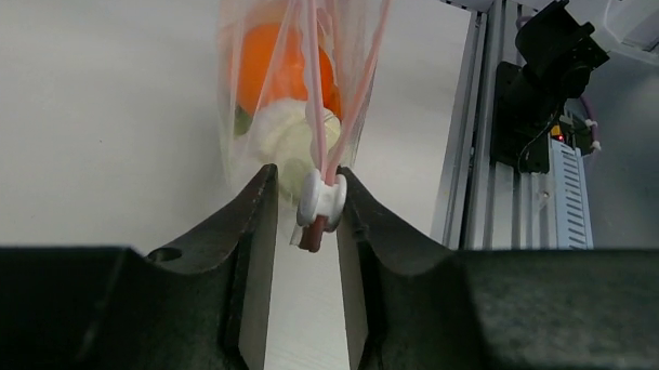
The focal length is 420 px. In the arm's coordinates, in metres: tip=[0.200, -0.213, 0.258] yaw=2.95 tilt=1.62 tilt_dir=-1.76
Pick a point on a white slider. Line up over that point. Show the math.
White slider: at (321, 198)
Spot straight below the gripper: (264, 363)
Offset right in the picture: about 0.000 m
Offset up in the picture: about -0.022 m (measured in the arm's xy plane; from this camera angle, the point appears above the landing spot)
Picture right, in the arm's axes = (cos(yaw), sin(yaw)) = (cos(2.95), sin(2.95)) = (-0.982, 0.190)
Picture up, in the arm's axes = (-sin(yaw), cos(yaw)) = (-0.190, -0.982)
Move = offset right * picture right + offset up * picture up = 0.000 * (-0.982, 0.190) + (-0.022) * (-0.190, -0.982) = (0.004, 0.022) m
Target = tip + move = (0.200, -0.213) + (0.004, 0.022) = (0.204, -0.191) m
Distance to move = sqrt(0.004^2 + 0.022^2) = 0.022 m
Lined up to begin with (within 0.02 m)? 0.022 >= 0.02, so no
